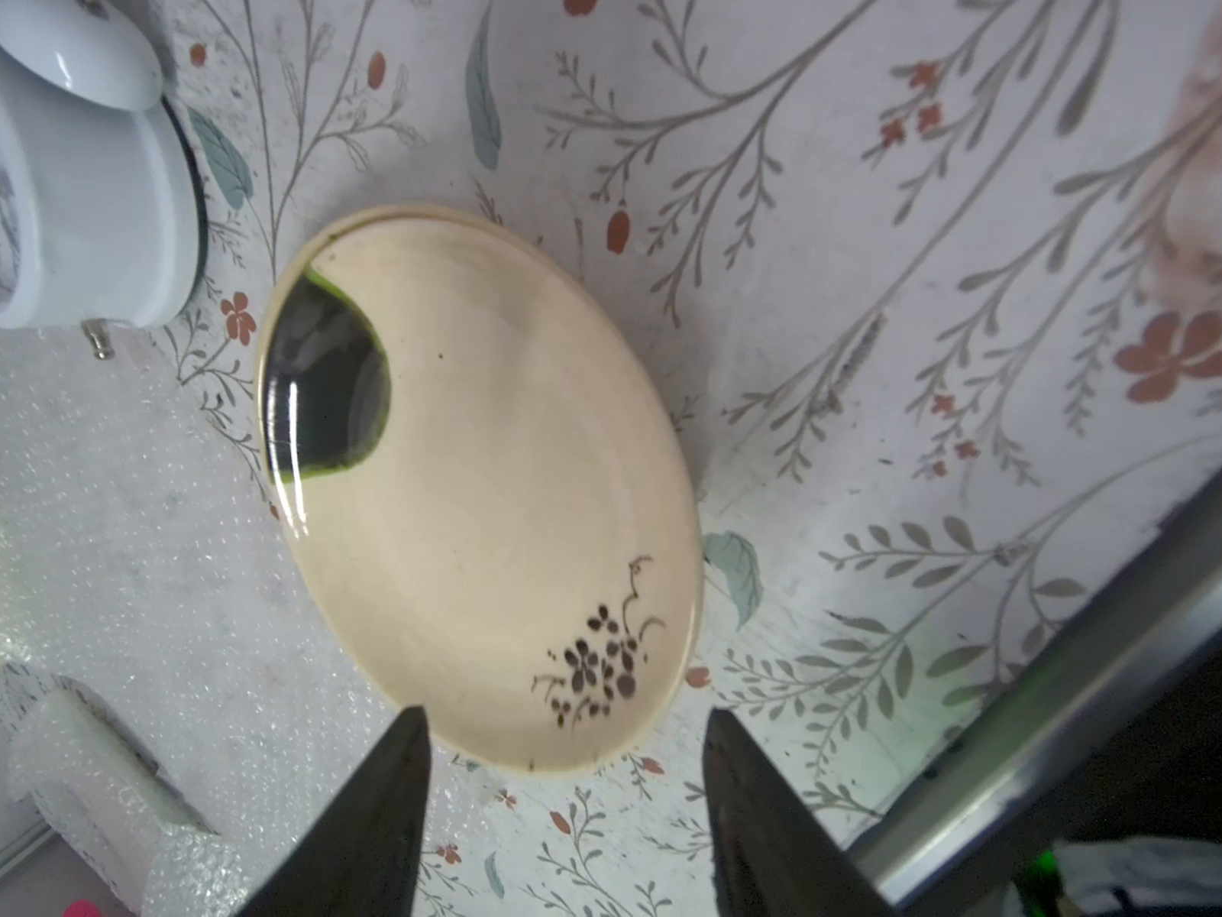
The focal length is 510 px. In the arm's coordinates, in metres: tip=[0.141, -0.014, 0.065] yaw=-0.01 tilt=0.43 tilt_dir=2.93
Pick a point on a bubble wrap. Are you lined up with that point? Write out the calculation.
Bubble wrap: at (55, 529)
Spot straight below the gripper: (641, 593)
Error right in the picture: about -0.393 m
Error up in the picture: about -0.088 m (measured parallel to the ground, though from here the point appears above the landing spot)
Picture right, in the arm's axes = (cos(yaw), sin(yaw)) = (cos(-0.01), sin(-0.01)) = (1.000, -0.010)
Picture up, in the arm's axes = (-sin(yaw), cos(yaw)) = (0.010, 1.000)
Move = error right * picture right + error up * picture up = -0.393 * (1.000, -0.010) + (-0.088) * (0.010, 1.000) = (-0.394, -0.084) m
Goal = tip + move = (0.141, -0.014) + (-0.394, -0.084) = (-0.253, -0.098) m
Distance to move = sqrt((-0.394)^2 + (-0.084)^2) = 0.403 m
Lined up (within 0.02 m)? 0.403 >= 0.02, so no
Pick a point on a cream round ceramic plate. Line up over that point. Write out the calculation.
Cream round ceramic plate: at (477, 472)
Spot straight below the gripper: (641, 593)
Error right in the picture: about -0.054 m
Error up in the picture: about 0.018 m
Picture right, in the arm's axes = (cos(yaw), sin(yaw)) = (cos(-0.01), sin(-0.01)) = (1.000, -0.010)
Picture up, in the arm's axes = (-sin(yaw), cos(yaw)) = (0.010, 1.000)
Move = error right * picture right + error up * picture up = -0.054 * (1.000, -0.010) + 0.018 * (0.010, 1.000) = (-0.054, 0.019) m
Goal = tip + move = (0.141, -0.014) + (-0.054, 0.019) = (0.087, 0.005) m
Distance to move = sqrt((-0.054)^2 + 0.019^2) = 0.057 m
Already lined up (within 0.02 m)? 0.057 >= 0.02, so no
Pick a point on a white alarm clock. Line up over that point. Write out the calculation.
White alarm clock: at (34, 144)
Spot straight below the gripper: (641, 593)
Error right in the picture: about -0.170 m
Error up in the picture: about 0.102 m
Picture right, in the arm's axes = (cos(yaw), sin(yaw)) = (cos(-0.01), sin(-0.01)) = (1.000, -0.010)
Picture up, in the arm's axes = (-sin(yaw), cos(yaw)) = (0.010, 1.000)
Move = error right * picture right + error up * picture up = -0.170 * (1.000, -0.010) + 0.102 * (0.010, 1.000) = (-0.169, 0.104) m
Goal = tip + move = (0.141, -0.014) + (-0.169, 0.104) = (-0.028, 0.090) m
Distance to move = sqrt((-0.169)^2 + 0.104^2) = 0.198 m
Already lined up (within 0.02 m)? 0.198 >= 0.02, so no
